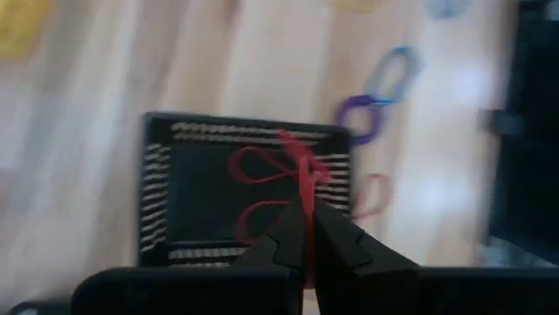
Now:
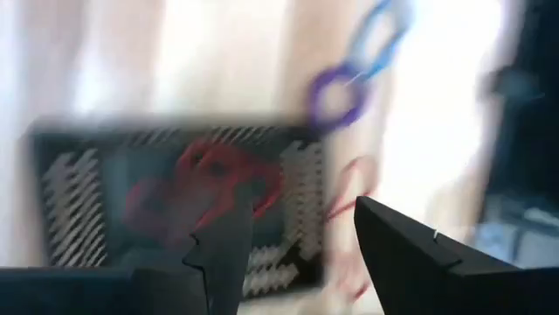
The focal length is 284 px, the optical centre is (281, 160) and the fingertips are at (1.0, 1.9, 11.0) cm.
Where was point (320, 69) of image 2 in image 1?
[345, 99]
